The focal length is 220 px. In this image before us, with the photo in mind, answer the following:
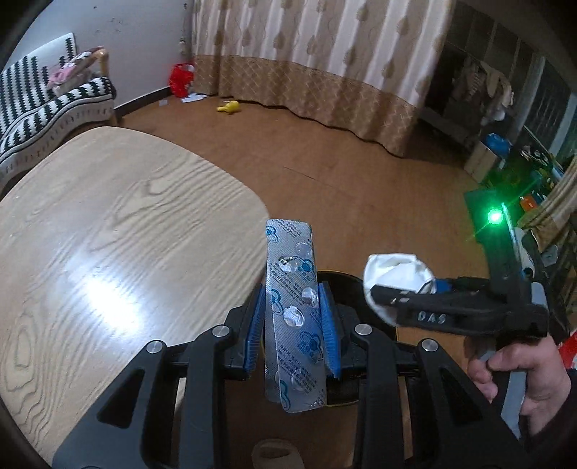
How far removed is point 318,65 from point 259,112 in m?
0.570

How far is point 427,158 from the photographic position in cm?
157.0

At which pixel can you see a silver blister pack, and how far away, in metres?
[294, 318], 0.099 metres

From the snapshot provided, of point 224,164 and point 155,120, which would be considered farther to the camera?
point 155,120

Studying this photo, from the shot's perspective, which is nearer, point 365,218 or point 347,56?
point 365,218

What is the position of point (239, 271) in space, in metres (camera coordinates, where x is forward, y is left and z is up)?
(0.161, 0.036, -0.028)

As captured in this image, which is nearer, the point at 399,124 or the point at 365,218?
the point at 365,218

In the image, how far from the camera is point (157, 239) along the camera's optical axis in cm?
16.4

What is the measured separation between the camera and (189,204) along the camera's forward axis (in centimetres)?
19.6

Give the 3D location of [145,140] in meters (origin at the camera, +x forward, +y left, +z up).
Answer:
(0.264, 0.219, 0.143)

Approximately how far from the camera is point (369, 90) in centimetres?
118.7

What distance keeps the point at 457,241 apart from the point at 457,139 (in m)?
2.137

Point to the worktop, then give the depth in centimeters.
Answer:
(108, 234), 15.6 centimeters

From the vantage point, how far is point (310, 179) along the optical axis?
99.6 cm

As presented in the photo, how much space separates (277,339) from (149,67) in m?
2.258

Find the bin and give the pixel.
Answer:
(339, 279)

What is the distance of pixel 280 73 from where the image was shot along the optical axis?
135.2 cm

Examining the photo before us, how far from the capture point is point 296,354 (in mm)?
90

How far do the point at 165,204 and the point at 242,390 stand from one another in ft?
1.524

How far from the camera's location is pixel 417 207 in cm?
103.2
